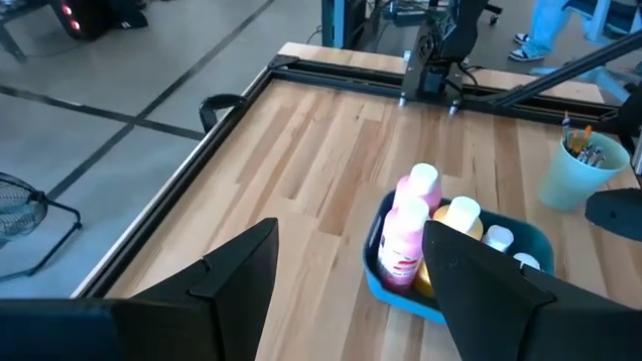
Query: If I'm looking through this camera, how far away is the tray seen at [543, 241]?
A. 38.1 cm B. 20.6 cm C. 70.6 cm
Result: A
Query: What's the camera depth reading for the surface at [165, 25]?
A. 95.6 cm B. 305.9 cm C. 171.0 cm D. 547.1 cm
Result: B
Query: Can you tell how far the surface at [503, 268] is from the camera?
A. 9.9 cm B. 19.6 cm C. 14.0 cm D. 7.1 cm
Result: D
Query: How far off is the tray seen at [543, 241] from the surface at [165, 25]?
A. 353.0 cm B. 1206.6 cm C. 652.7 cm
Result: A
Query: Kindly provide the distance between the surface at [44, 70] and the surface at [291, 34].
A. 197.4 cm B. 120.3 cm
Result: A
Query: Note to self: check how much farther the surface at [338, 176] is from the camera than the surface at [395, 239].
A. 24.0 cm B. 104.3 cm C. 11.5 cm D. 50.0 cm
Result: A
